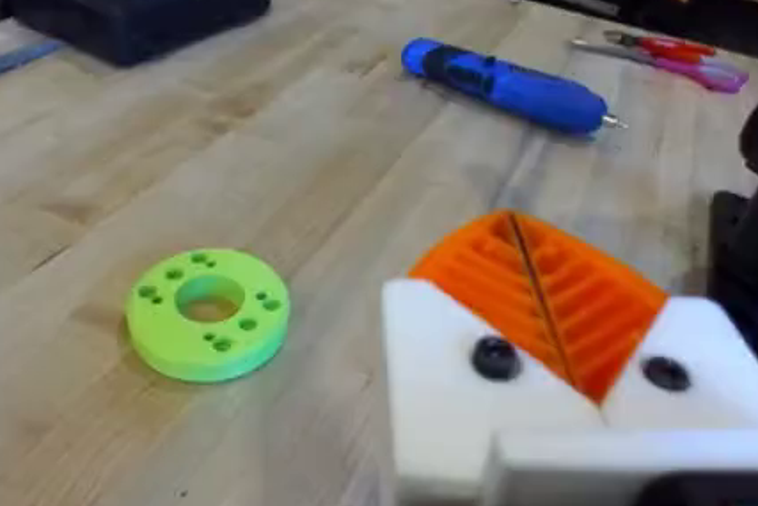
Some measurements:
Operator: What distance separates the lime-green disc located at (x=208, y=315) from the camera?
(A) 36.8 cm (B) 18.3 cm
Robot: A
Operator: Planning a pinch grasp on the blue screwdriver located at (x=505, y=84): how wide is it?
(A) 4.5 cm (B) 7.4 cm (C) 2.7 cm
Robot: A
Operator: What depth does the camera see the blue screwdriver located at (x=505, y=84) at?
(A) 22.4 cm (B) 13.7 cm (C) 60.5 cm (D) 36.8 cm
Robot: C
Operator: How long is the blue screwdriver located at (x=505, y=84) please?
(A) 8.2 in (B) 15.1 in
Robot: A
